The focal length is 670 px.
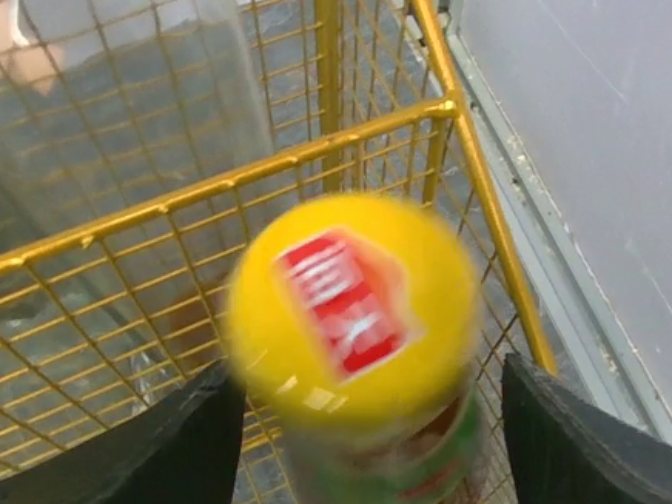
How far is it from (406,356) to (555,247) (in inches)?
13.23

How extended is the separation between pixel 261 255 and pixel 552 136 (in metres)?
0.334

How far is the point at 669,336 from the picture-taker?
1.078 ft

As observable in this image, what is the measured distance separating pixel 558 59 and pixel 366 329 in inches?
12.48

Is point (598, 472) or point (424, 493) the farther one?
point (424, 493)

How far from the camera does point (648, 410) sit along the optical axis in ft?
1.136

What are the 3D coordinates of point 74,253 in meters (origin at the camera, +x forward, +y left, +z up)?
(0.126, 0.048, -0.001)

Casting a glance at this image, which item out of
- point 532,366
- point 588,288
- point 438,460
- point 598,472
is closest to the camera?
point 598,472

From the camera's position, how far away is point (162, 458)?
0.095m

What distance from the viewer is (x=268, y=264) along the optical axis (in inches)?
3.64

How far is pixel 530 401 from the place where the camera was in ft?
0.391

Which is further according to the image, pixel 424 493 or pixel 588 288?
pixel 588 288

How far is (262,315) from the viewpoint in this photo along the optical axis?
0.091 m

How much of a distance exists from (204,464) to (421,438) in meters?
0.040

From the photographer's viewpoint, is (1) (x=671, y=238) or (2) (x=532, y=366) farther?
(1) (x=671, y=238)

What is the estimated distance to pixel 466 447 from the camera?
4.47 inches

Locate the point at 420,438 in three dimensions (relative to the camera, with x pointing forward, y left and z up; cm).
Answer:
(9.9, -1.3, -2.9)

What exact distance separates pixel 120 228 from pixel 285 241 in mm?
45

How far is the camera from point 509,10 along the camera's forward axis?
1.306ft

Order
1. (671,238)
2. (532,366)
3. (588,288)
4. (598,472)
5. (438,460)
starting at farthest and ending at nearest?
(588,288), (671,238), (532,366), (438,460), (598,472)

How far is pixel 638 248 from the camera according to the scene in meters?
0.335

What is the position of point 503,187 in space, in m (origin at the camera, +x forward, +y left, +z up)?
(0.417, -0.106, 0.040)
